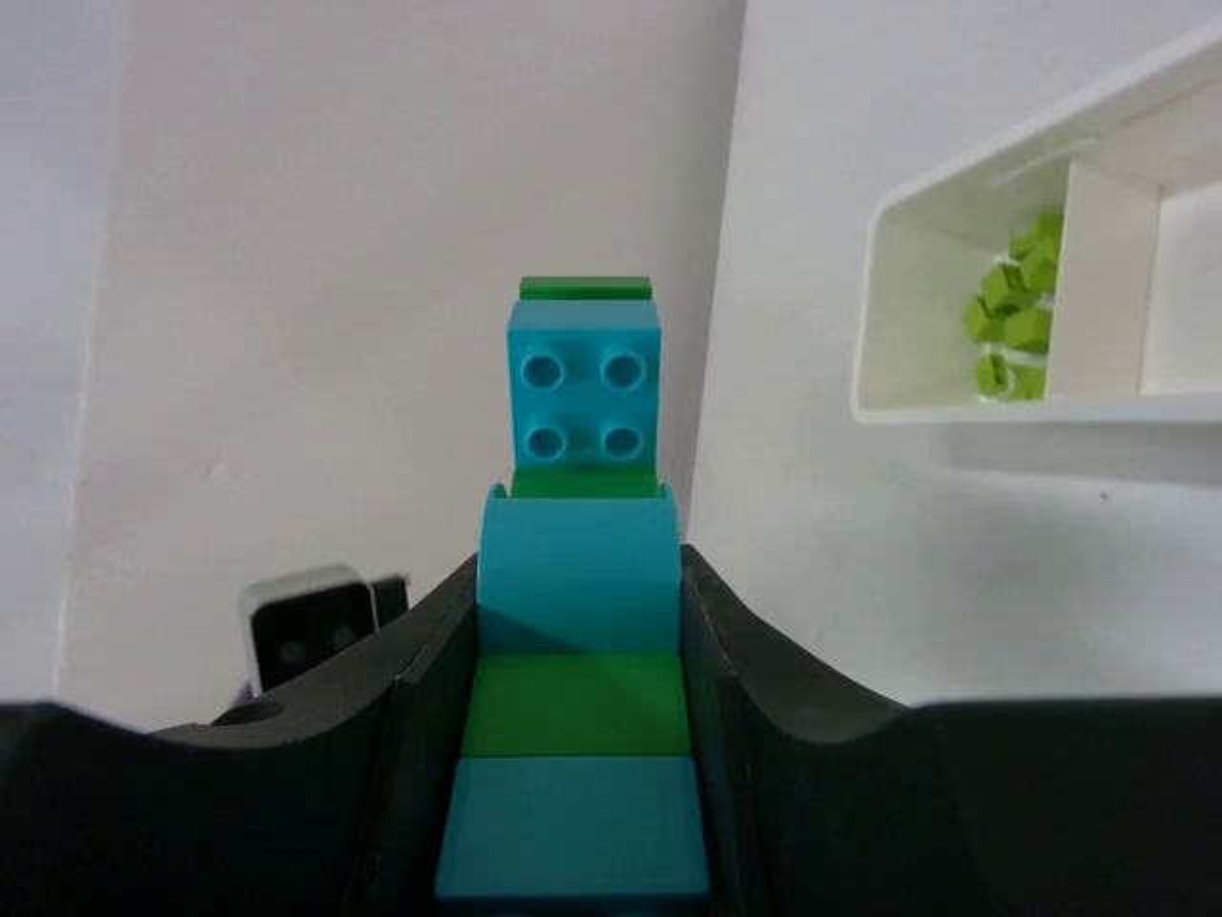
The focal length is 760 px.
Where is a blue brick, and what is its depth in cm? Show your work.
Pixel: (587, 354)
Opposite edges: (584, 300), (584, 465)
Span in the image = 465 − 300 = 165 px
True span ≈ 3.5 cm
Depth = focal length × true span / span in the image = 760 × 3.5 / 165 = 16.1 cm
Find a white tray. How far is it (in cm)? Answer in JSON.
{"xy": [1127, 153], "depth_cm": 23.4}
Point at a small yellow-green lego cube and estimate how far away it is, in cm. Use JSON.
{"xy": [1028, 329], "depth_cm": 28.5}
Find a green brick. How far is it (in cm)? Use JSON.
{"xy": [537, 705], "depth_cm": 10.9}
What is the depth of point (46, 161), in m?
0.67
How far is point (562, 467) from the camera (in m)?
0.15
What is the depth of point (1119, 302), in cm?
24.8
